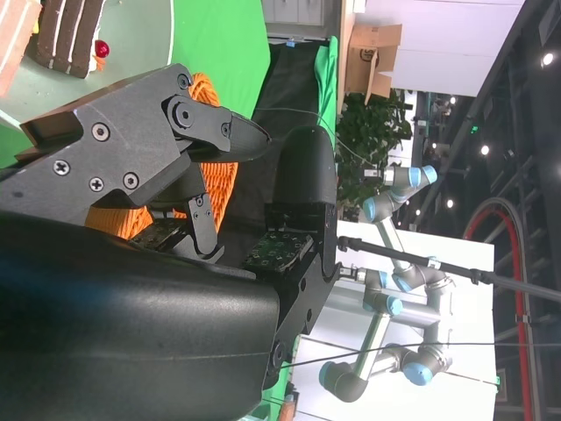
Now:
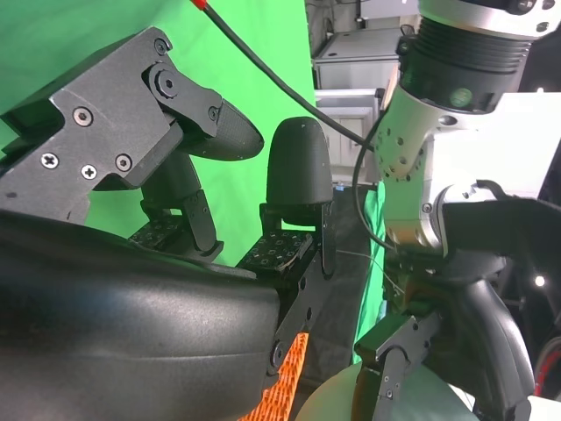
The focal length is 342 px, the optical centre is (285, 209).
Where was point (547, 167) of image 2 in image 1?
[509, 26]
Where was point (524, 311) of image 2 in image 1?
[467, 178]
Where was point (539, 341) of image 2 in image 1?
[475, 203]
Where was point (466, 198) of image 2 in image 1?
out of view
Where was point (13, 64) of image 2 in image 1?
out of view
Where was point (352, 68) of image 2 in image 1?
out of view
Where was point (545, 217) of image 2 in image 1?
out of view
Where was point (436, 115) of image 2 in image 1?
out of view
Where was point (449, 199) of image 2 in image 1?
out of view
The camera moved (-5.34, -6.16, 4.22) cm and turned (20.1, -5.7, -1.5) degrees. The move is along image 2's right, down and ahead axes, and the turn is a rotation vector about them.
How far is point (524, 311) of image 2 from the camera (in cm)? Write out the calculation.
Match in image 1: (467, 178)
Lens distortion: small
Corrected for the turn = (467, 178) rotated by (-20.1, 5.7, 1.5) degrees = (520, 308)
Shift in x = 520 - 524 = -4 px, too small to triangulate
Depth by eye ≈ 534.9 cm
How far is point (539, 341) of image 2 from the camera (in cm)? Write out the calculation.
Match in image 1: (475, 203)
Lens distortion: small
Corrected for the turn = (475, 203) rotated by (-20.1, 5.7, 1.5) degrees = (535, 338)
Shift in x = 535 - 539 = -4 px, too small to triangulate
Depth by eye ≈ 489.6 cm
